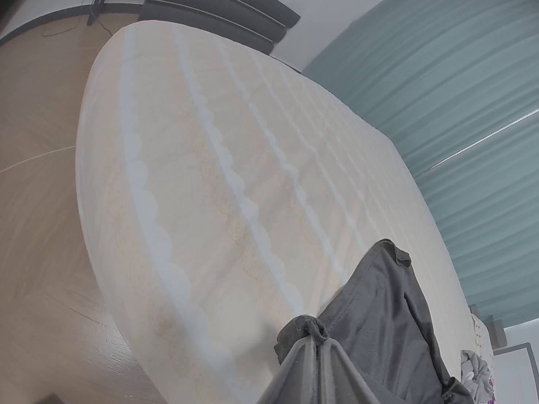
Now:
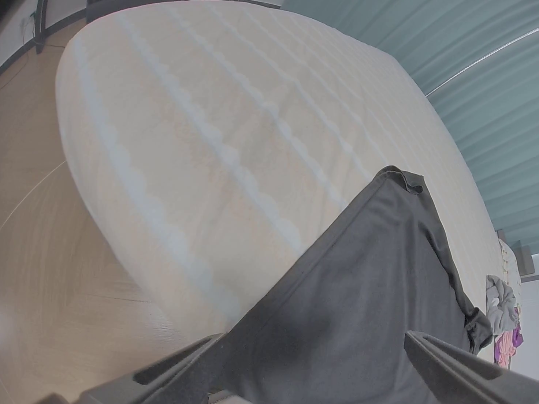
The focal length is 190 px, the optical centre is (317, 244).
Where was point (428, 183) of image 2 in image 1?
[413, 260]
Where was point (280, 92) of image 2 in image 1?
[300, 158]
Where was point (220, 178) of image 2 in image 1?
[237, 230]
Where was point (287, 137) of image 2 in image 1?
[302, 203]
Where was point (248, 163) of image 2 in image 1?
[264, 221]
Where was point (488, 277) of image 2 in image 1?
[463, 351]
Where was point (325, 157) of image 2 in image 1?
[332, 229]
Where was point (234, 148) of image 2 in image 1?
[254, 203]
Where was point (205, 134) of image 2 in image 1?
[229, 181]
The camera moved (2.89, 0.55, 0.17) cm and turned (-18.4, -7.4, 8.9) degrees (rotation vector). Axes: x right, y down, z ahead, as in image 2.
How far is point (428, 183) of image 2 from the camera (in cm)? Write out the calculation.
Match in image 1: (413, 260)
Lens distortion: too large to triangulate
Estimated depth ≈ 39.0 cm
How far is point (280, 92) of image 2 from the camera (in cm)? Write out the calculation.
Match in image 1: (300, 158)
Lens distortion: too large to triangulate
Estimated depth ≈ 19.7 cm
